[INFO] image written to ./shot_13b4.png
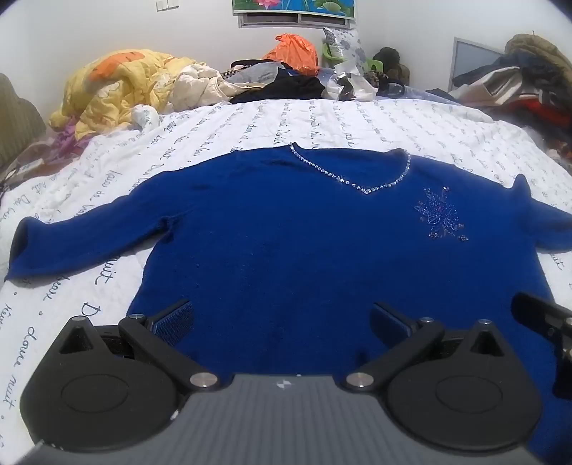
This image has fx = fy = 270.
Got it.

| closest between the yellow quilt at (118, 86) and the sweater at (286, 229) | the sweater |
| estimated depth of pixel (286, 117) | 55.0 centimetres |
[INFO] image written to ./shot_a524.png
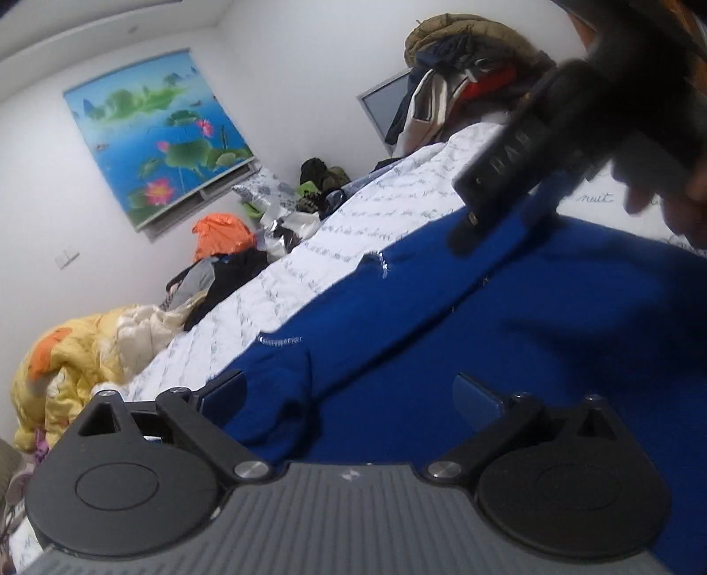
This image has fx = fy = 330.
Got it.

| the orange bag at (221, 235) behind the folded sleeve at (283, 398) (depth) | 128.0 centimetres |
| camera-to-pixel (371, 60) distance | 197.2 centimetres |
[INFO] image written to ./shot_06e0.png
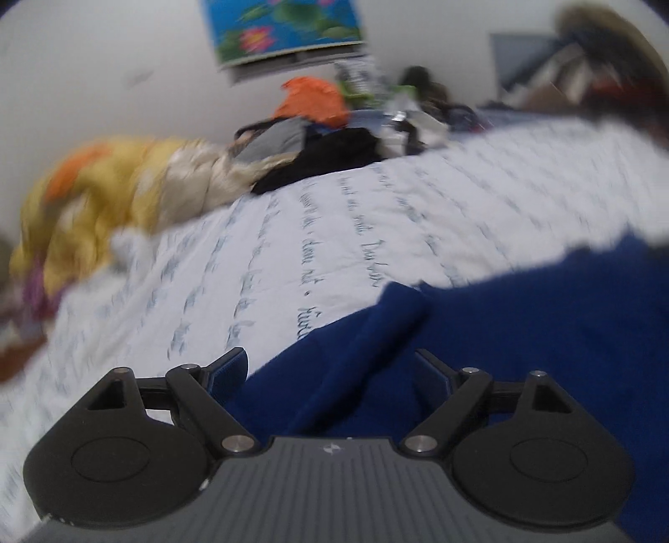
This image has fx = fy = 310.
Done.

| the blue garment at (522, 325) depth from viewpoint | 18.7 centimetres |
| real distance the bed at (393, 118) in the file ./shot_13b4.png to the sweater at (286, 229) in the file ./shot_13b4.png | 49.4 centimetres |
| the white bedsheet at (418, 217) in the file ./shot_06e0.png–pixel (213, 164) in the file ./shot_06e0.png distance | 45.6 centimetres |
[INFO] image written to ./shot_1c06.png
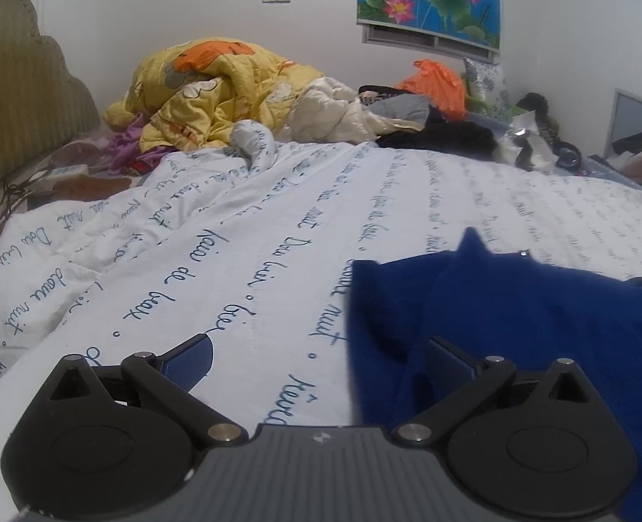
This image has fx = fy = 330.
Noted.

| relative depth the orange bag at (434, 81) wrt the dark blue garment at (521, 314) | 104.6 centimetres |
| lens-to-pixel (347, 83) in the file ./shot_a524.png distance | 222.7 centimetres |
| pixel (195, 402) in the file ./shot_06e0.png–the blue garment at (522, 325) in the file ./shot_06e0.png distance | 20.5 centimetres |
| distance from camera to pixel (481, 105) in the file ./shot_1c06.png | 190.3 centimetres |
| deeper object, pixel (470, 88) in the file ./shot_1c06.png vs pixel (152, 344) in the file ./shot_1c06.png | pixel (470, 88) in the file ./shot_1c06.png |
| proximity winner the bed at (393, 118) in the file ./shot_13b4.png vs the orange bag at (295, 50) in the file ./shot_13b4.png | the bed |
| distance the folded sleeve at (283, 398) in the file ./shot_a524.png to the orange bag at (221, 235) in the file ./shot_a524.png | 145.6 centimetres |
